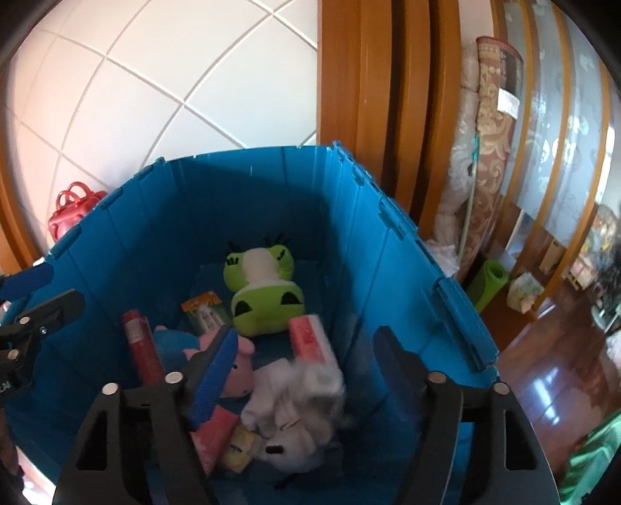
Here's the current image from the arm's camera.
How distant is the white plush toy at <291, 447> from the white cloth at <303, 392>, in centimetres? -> 8.2 cm
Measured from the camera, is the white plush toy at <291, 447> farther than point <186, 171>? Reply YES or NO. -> NO
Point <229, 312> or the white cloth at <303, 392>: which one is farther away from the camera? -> point <229, 312>
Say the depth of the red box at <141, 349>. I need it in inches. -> 10.2 in
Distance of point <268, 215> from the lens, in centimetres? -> 53.0 cm
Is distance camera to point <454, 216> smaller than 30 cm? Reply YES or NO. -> NO
